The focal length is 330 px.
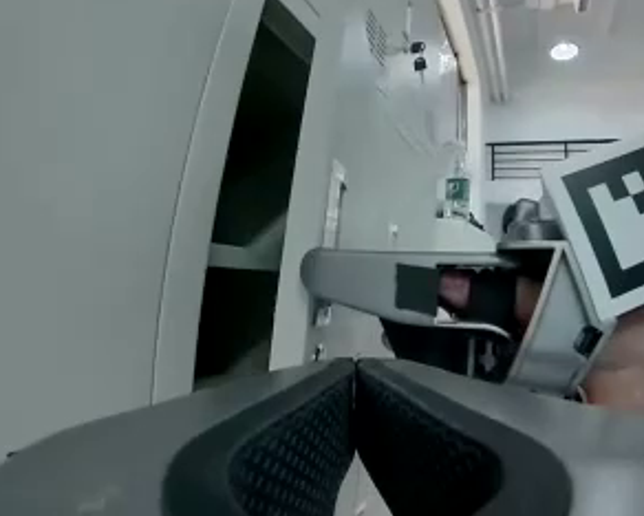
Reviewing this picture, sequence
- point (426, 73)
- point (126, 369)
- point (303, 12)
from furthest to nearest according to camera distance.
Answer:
point (426, 73) → point (303, 12) → point (126, 369)

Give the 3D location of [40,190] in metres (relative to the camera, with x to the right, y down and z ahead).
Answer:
(-0.122, -0.024, 0.120)

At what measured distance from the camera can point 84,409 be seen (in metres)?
0.147

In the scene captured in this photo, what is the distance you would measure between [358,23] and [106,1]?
32.0 centimetres

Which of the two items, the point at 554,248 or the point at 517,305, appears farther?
the point at 517,305

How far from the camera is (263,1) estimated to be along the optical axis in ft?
0.702

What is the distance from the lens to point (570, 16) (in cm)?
357.5

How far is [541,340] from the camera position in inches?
4.22

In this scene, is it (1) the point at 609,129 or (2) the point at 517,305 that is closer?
(2) the point at 517,305

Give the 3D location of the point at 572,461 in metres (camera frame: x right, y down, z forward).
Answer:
(0.046, 0.041, 0.050)

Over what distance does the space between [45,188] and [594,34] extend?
22.598 feet

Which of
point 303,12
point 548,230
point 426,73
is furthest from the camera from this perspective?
point 426,73

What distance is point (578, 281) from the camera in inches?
4.05

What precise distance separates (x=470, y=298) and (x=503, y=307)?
15 millimetres

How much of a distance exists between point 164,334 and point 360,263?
0.121 metres

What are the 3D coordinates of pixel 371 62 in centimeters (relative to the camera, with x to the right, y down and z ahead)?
(6.3, -25.4, 38.3)

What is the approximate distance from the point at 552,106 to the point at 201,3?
286.88 inches

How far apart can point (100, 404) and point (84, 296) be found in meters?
0.058

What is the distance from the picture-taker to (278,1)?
22.8 centimetres

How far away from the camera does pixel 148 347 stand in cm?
18.0

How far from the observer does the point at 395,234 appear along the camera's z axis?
19.74 inches

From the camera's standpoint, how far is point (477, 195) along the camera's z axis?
5.719 metres

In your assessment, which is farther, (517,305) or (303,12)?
(303,12)
